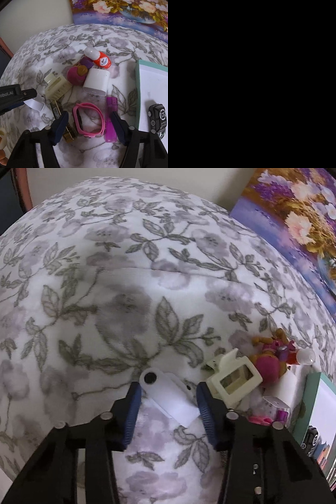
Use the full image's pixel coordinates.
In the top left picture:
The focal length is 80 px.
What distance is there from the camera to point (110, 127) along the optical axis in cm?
11.1

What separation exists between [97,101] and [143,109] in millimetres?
93

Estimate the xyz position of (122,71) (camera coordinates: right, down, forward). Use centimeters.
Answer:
(8.5, -2.9, 16.0)

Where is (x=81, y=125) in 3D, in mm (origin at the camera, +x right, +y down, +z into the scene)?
(-5, 69, 122)

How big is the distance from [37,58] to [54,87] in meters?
0.21

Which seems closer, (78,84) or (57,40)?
(78,84)

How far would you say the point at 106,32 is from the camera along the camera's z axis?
0.24 m

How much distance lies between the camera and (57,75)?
19.3 centimetres

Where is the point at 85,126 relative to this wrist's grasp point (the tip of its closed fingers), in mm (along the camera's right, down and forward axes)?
(-6, 28, 1)

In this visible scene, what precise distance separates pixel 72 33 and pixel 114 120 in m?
0.34

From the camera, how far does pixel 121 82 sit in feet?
0.49

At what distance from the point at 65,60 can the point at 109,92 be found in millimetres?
147

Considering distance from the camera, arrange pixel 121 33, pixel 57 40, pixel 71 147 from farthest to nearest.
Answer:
1. pixel 57 40
2. pixel 121 33
3. pixel 71 147

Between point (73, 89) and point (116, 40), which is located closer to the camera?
point (73, 89)

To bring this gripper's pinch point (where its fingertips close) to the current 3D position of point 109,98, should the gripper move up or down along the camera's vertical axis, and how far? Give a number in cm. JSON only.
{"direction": "up", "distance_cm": 2.3}

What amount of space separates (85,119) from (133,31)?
0.36m

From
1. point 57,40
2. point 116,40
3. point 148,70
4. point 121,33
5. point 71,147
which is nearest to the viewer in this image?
point 71,147

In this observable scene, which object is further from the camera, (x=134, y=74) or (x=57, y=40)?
(x=57, y=40)

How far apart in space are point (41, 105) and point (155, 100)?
0.791ft

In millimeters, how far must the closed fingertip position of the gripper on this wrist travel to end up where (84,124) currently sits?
26

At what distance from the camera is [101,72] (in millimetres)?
139

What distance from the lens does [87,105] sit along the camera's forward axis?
0.13m

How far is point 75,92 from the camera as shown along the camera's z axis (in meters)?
0.16

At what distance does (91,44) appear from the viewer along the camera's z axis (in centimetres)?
21.3

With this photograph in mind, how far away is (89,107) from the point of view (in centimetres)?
12.9

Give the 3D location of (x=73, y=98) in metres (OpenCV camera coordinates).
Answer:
(-0.021, 0.028, 0.157)

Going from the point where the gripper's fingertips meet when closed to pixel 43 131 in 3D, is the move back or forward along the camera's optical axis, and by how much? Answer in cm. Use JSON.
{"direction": "back", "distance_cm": 6.2}
